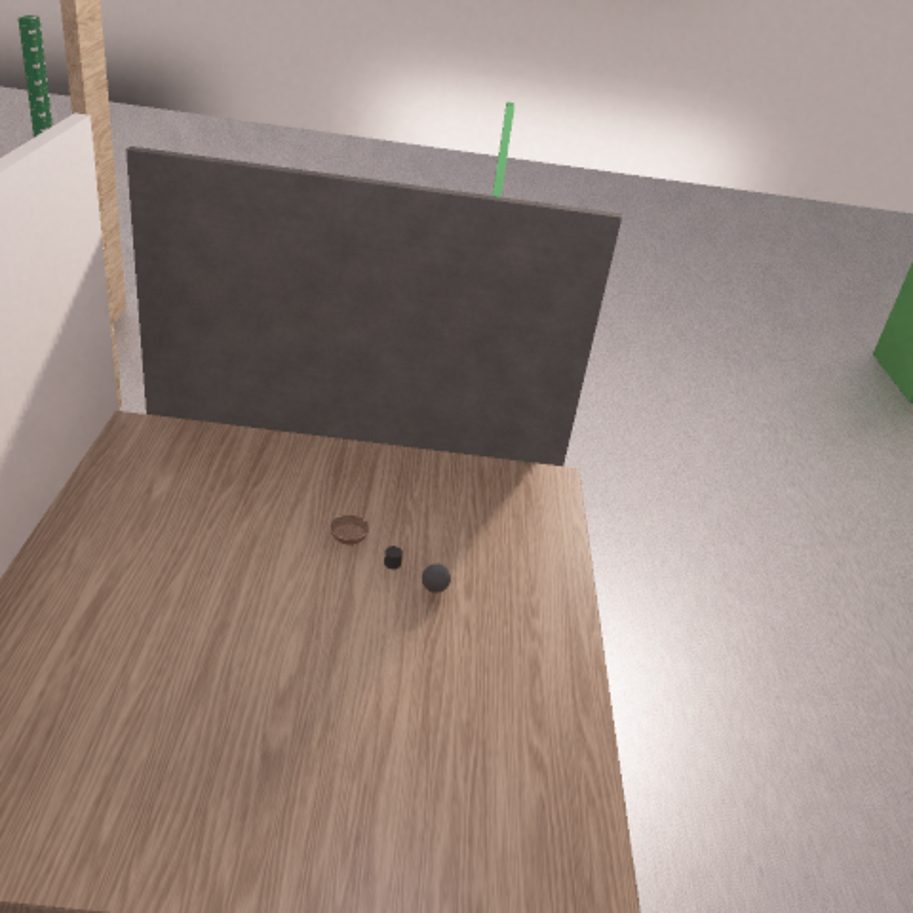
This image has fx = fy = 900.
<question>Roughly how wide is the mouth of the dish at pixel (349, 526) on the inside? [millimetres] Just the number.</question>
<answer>51</answer>
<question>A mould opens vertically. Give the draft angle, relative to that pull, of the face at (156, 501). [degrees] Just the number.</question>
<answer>90</answer>
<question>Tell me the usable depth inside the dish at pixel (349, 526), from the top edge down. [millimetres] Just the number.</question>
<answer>12</answer>
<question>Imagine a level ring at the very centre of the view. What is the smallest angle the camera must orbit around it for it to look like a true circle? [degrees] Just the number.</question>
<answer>56</answer>
